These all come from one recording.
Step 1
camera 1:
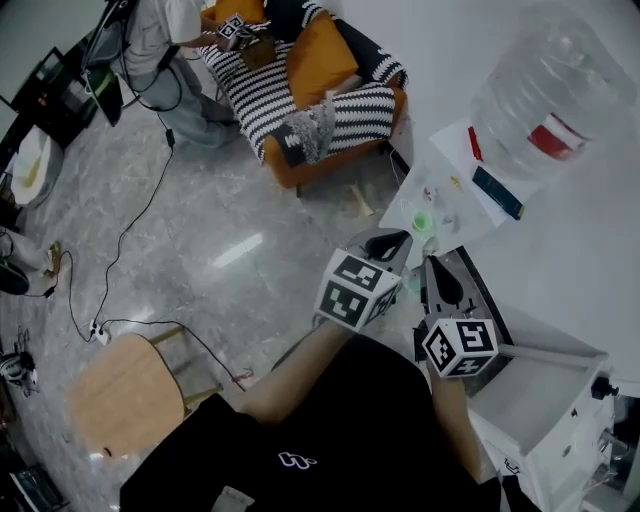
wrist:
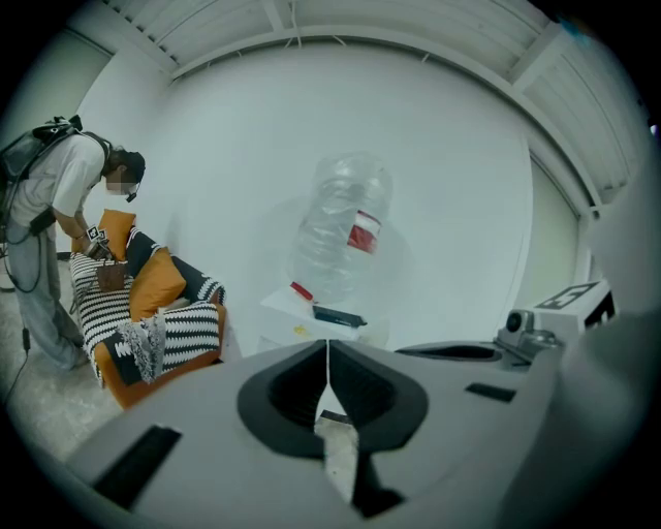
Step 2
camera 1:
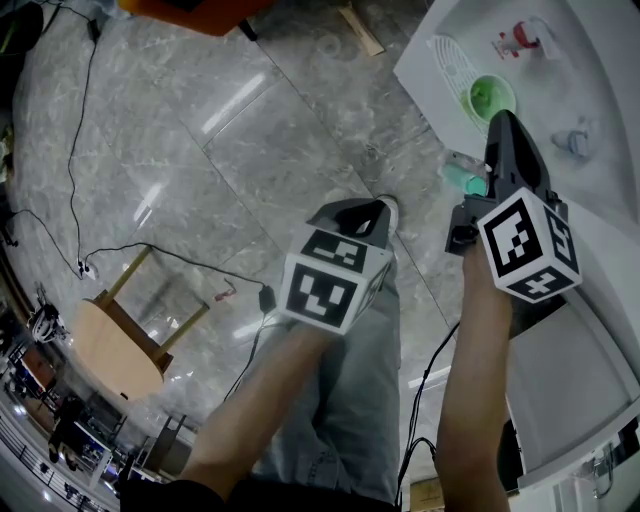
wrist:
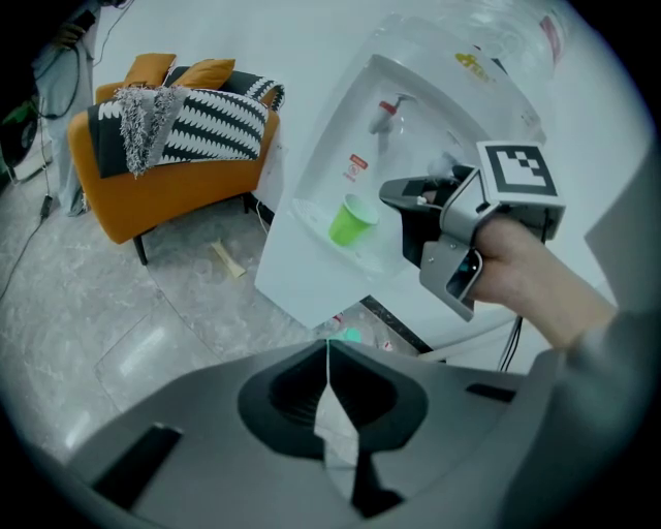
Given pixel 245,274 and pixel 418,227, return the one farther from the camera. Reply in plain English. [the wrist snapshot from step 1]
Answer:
Of the two, pixel 245,274 and pixel 418,227, the farther is pixel 245,274.
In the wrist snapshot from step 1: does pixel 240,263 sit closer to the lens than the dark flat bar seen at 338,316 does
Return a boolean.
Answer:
False
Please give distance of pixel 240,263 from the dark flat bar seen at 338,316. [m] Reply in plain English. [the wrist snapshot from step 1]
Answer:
Measured point to point, pixel 240,263 and the dark flat bar seen at 338,316 are 0.624 meters apart.
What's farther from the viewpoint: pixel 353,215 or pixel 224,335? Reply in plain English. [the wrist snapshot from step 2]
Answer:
In terms of distance to the camera, between pixel 353,215 and pixel 224,335 the larger belongs to pixel 224,335.
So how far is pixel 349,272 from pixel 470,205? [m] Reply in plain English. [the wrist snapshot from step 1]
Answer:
The 3D distance between pixel 349,272 and pixel 470,205 comes to 0.768 meters.
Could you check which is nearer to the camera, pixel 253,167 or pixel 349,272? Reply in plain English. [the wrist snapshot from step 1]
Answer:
Between pixel 349,272 and pixel 253,167, the nearer to the camera turns out to be pixel 349,272.
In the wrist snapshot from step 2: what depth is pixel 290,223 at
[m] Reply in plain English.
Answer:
Pixel 290,223 appears at a camera distance of 0.337 meters.
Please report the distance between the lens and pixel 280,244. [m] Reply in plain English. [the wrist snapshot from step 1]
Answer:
The distance from the camera to pixel 280,244 is 0.737 meters.
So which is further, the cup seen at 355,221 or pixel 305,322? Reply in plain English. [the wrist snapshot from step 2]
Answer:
Checking the cup seen at 355,221 against pixel 305,322, the farther from the camera turns out to be pixel 305,322.
